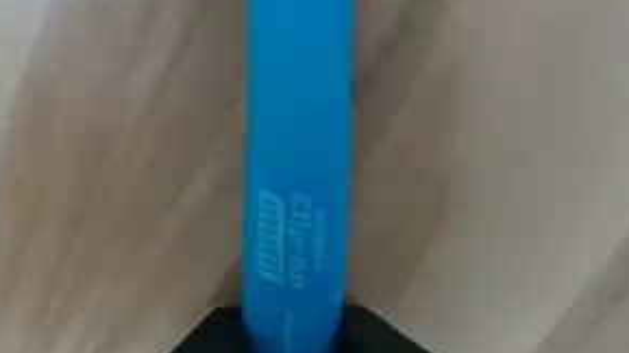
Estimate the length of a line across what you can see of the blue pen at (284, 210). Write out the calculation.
True size ≈ 1.3 cm
Edge pixels: (247, 209), (347, 212)
Size in pixels = √((347 - 247)² + (212 - 209)²) = 100 px
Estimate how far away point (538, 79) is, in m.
0.093
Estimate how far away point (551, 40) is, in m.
0.091
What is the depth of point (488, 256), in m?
0.101
